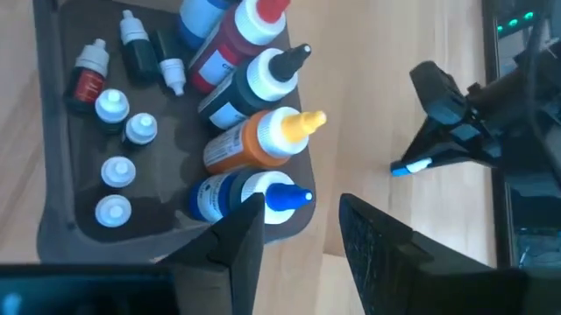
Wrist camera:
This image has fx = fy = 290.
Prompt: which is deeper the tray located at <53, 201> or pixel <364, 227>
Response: The tray located at <53, 201> is the farther one.

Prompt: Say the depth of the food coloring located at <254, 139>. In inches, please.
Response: Maybe 6.5 inches.

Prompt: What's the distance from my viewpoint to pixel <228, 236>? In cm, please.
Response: I'd estimate 6.8 centimetres.

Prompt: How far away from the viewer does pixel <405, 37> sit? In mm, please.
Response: 418 millimetres.

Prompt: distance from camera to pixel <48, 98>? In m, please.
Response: Looks like 0.179 metres.

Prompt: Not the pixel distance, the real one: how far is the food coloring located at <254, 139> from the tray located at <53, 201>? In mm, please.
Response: Just about 129 millimetres.

